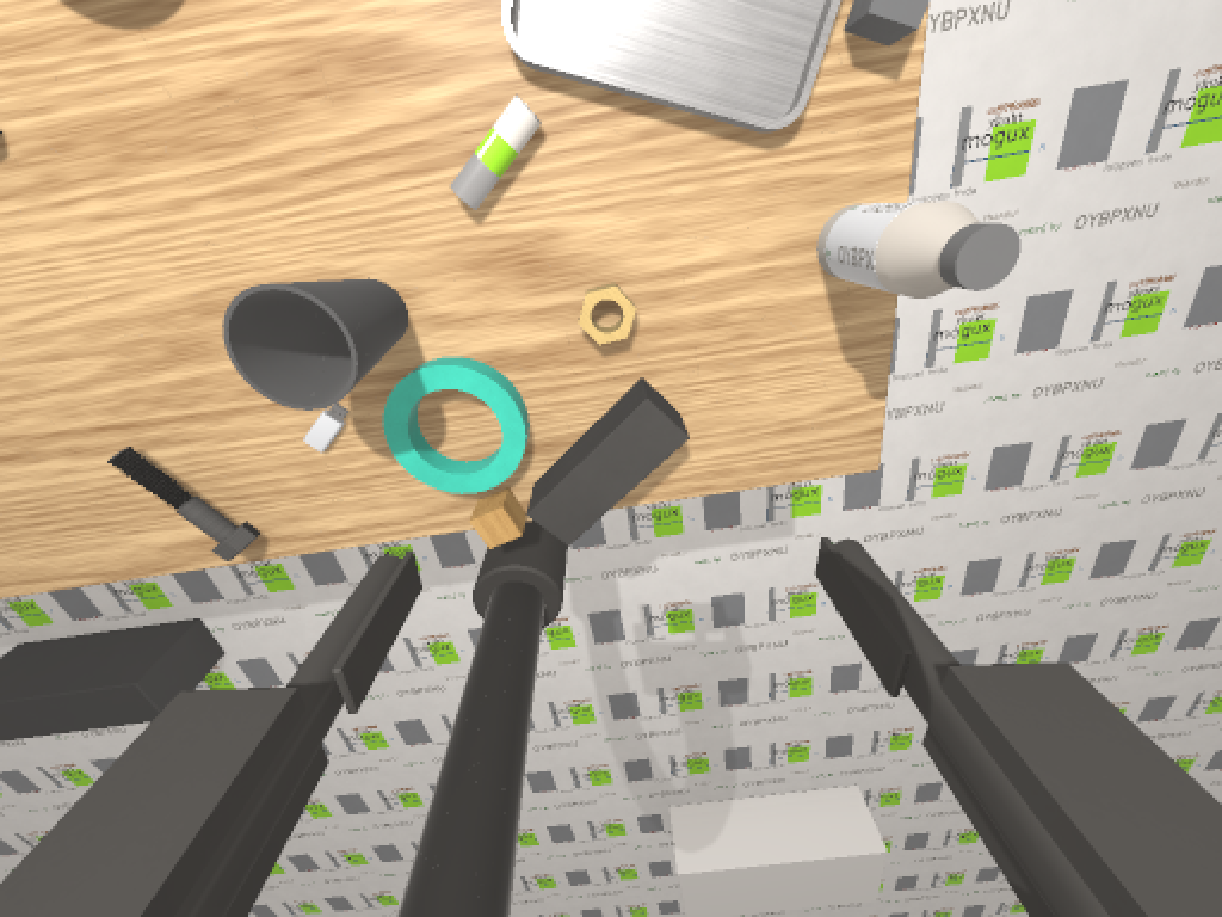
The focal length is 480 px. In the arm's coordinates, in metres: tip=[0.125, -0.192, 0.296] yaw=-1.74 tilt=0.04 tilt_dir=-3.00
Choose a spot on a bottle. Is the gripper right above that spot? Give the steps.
Bottle: at (917, 247)
Spot straight below the gripper: (604, 317)
Offset right in the picture ~ 0.167 m
Offset up in the picture ~ 0.050 m
Picture right, in the arm's axes = (cos(yaw), sin(yaw)) = (cos(-1.74), sin(-1.74)) = (-0.168, -0.986)
Picture up, in the arm's axes = (-sin(yaw), cos(yaw)) = (0.986, -0.168)
Move = offset right * picture right + offset up * picture up = 0.167 * (-0.168, -0.986) + 0.050 * (0.986, -0.168) = (0.021, -0.173) m
Goal = tip + move = (0.125, -0.192) + (0.021, -0.173) = (0.146, -0.365) m
Distance to move = sqrt(0.021**2 + (-0.173)**2) = 0.174 m
Lined up (within 0.02 m)? 0.174 >= 0.02, so no
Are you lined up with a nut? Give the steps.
Nut: at (607, 330)
Spot straight below the gripper: (604, 317)
Offset right in the picture ~ 0.002 m
Offset up in the picture ~ -0.008 m
Picture right, in the arm's axes = (cos(yaw), sin(yaw)) = (cos(-1.74), sin(-1.74)) = (-0.168, -0.986)
Picture up, in the arm's axes = (-sin(yaw), cos(yaw)) = (0.986, -0.168)
Move = offset right * picture right + offset up * picture up = 0.002 * (-0.168, -0.986) + (-0.008) * (0.986, -0.168) = (-0.008, -0.001) m
Goal = tip + move = (0.125, -0.192) + (-0.008, -0.001) = (0.117, -0.193) m
Distance to move = sqrt((-0.008)**2 + (-0.001)**2) = 0.008 m
Lined up (within 0.02 m)? 0.008 < 0.02, so yes
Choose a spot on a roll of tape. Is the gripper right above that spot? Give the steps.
Roll of tape: at (435, 462)
Spot straight below the gripper: (604, 317)
Offset right in the picture ~ -0.150 m
Offset up in the picture ~ -0.112 m
Picture right, in the arm's axes = (cos(yaw), sin(yaw)) = (cos(-1.74), sin(-1.74)) = (-0.168, -0.986)
Picture up, in the arm's axes = (-sin(yaw), cos(yaw)) = (0.986, -0.168)
Move = offset right * picture right + offset up * picture up = -0.150 * (-0.168, -0.986) + (-0.112) * (0.986, -0.168) = (-0.085, 0.167) m
Goal = tip + move = (0.125, -0.192) + (-0.085, 0.167) = (0.040, -0.025) m
Distance to move = sqrt((-0.085)**2 + 0.167**2) = 0.187 m
Lined up (within 0.02 m)? 0.187 >= 0.02, so no
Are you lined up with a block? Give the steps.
Block: at (607, 462)
Spot straight below the gripper: (604, 317)
Offset right in the picture ~ -0.002 m
Offset up in the picture ~ -0.100 m
Picture right, in the arm's axes = (cos(yaw), sin(yaw)) = (cos(-1.74), sin(-1.74)) = (-0.168, -0.986)
Picture up, in the arm's axes = (-sin(yaw), cos(yaw)) = (0.986, -0.168)
Move = offset right * picture right + offset up * picture up = -0.002 * (-0.168, -0.986) + (-0.100) * (0.986, -0.168) = (-0.098, 0.019) m
Goal = tip + move = (0.125, -0.192) + (-0.098, 0.019) = (0.027, -0.173) m
Distance to move = sqrt((-0.098)**2 + 0.019**2) = 0.100 m
Lined up (within 0.02 m)? 0.100 >= 0.02, so no
